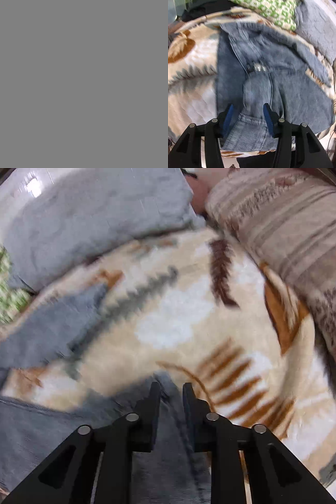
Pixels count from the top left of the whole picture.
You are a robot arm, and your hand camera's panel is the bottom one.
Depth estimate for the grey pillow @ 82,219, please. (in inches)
Approx. 11.5 inches.
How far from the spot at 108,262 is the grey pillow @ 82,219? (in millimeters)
Approx. 164 millimeters.
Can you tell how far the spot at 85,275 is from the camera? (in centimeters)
Approx. 33.3 centimeters.
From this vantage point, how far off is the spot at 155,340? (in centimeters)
Approx. 18.7 centimeters.
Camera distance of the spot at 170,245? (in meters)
Approx. 0.330 meters.
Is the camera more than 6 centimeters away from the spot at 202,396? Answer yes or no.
Yes.
